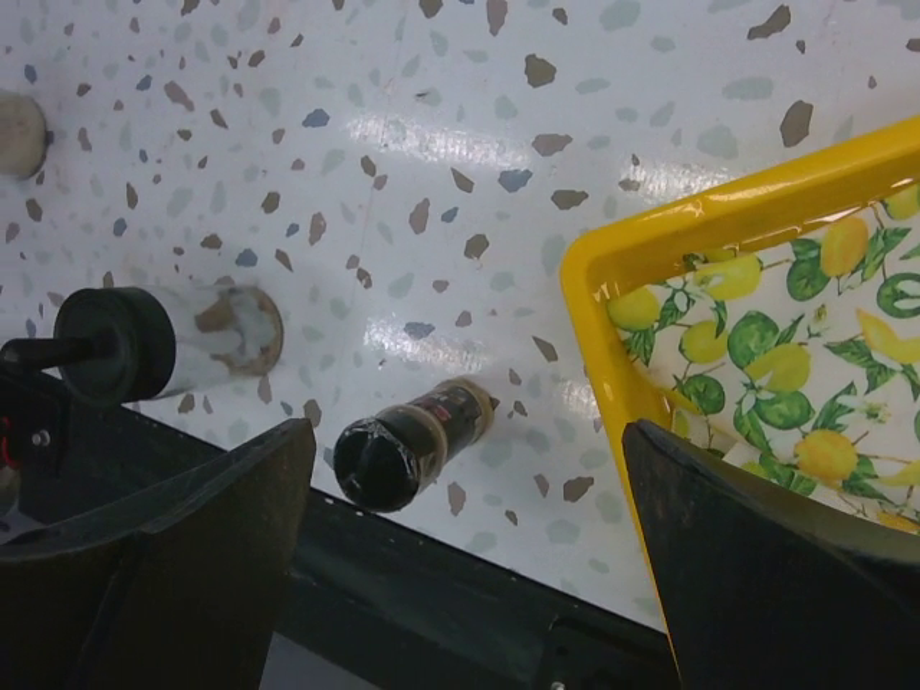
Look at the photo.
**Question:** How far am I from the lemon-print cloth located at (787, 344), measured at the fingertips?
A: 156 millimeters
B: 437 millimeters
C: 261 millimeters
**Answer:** A

